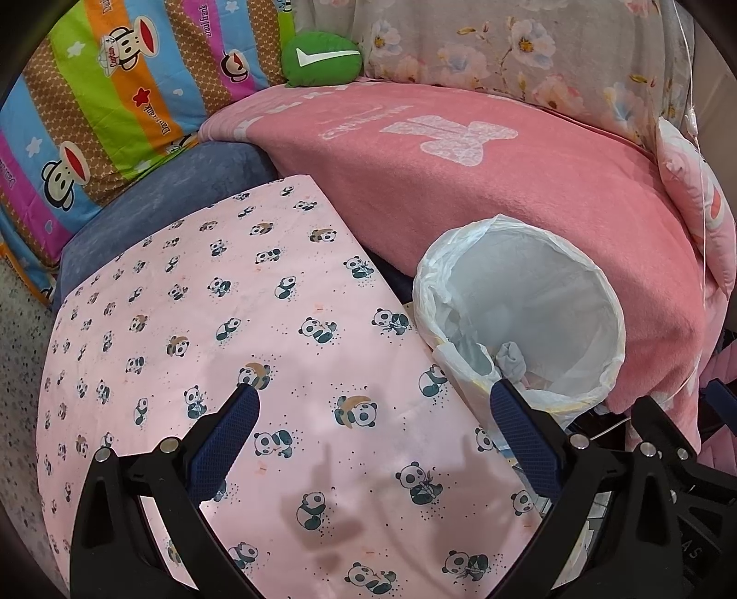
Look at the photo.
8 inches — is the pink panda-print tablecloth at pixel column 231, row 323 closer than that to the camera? no
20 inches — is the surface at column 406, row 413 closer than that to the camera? yes
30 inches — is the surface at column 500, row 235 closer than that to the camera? yes
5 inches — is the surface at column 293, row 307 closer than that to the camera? no
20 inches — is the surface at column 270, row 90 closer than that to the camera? no
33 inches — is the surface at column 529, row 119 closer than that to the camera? yes
